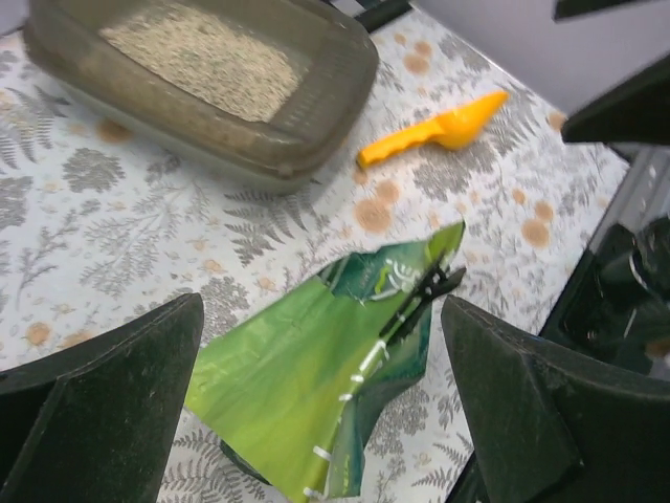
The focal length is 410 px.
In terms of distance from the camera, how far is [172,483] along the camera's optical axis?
1.134 feet

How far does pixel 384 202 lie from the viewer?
1.652ft

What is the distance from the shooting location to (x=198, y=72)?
19.33 inches

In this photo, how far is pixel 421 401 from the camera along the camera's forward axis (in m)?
0.415

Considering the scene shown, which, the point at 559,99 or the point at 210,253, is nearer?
the point at 210,253

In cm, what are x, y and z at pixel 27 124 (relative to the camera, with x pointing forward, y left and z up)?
(45.2, 33.3, 14.6)

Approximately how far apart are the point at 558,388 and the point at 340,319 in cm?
20.6

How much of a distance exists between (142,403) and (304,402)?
14.8cm

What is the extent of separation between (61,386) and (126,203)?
41.0 cm

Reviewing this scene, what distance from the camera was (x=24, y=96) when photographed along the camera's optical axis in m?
0.465

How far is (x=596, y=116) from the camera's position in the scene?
0.175 m

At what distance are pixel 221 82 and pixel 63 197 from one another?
0.220m

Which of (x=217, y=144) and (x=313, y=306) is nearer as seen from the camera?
(x=313, y=306)

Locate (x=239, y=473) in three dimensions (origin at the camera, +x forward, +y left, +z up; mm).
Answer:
(359, 77, -191)

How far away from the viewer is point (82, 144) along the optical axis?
45.5 centimetres

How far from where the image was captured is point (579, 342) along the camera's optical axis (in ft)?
1.556

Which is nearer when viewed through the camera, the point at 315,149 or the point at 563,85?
the point at 315,149
